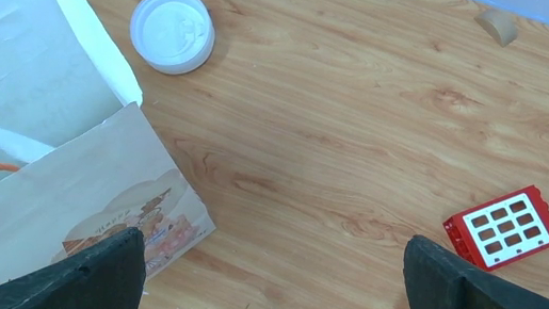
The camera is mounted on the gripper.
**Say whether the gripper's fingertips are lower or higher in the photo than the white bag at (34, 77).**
lower

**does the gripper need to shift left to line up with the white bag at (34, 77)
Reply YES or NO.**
YES

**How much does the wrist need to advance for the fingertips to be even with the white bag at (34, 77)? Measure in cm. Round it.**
18

